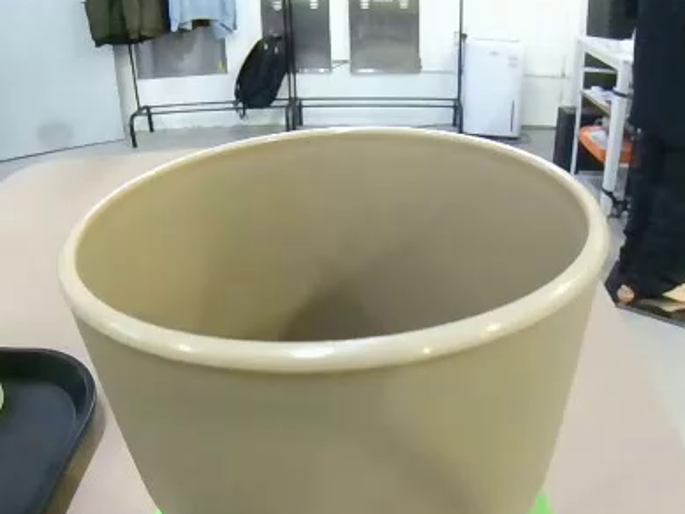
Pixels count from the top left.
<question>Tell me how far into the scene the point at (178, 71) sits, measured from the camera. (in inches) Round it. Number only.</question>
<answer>153</answer>
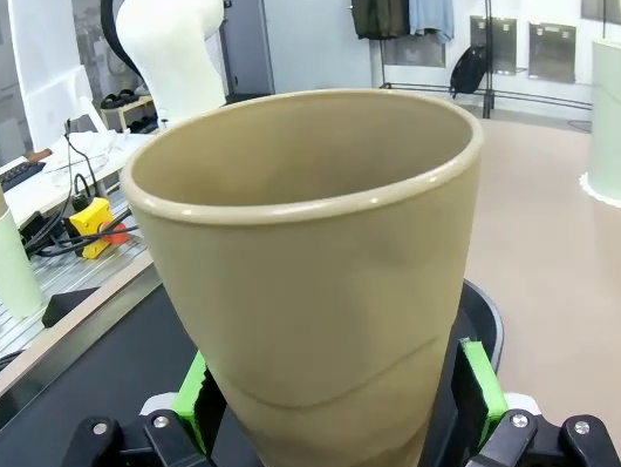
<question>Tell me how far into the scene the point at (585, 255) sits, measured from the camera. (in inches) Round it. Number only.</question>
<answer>11</answer>
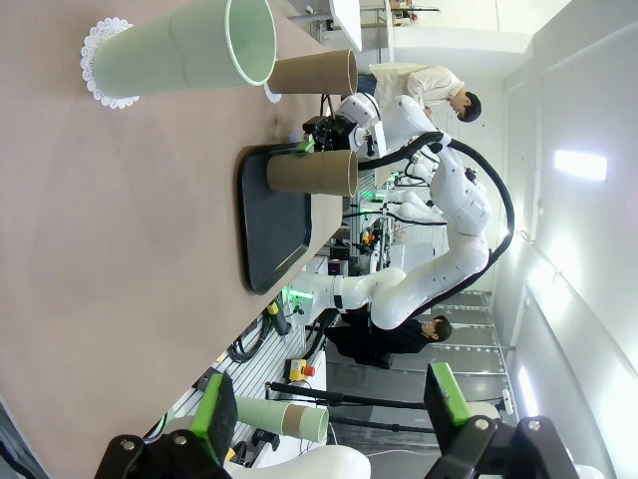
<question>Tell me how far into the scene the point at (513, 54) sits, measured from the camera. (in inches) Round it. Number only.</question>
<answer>124</answer>
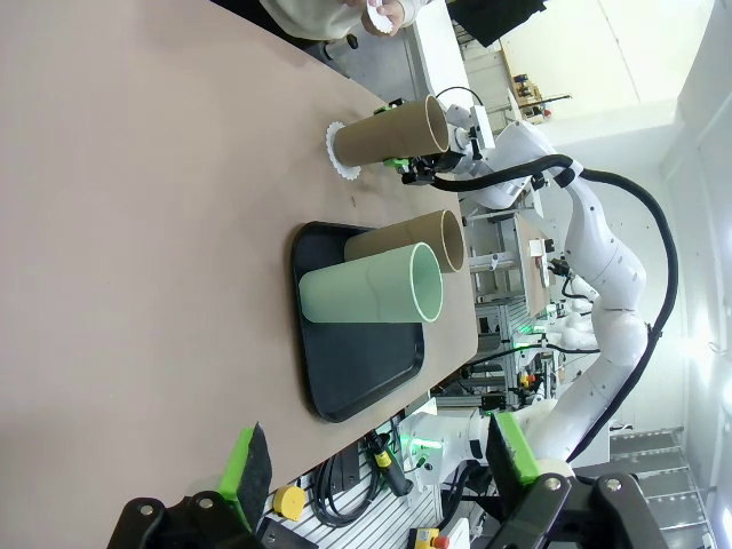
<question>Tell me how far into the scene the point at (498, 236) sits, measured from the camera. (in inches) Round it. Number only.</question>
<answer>157</answer>
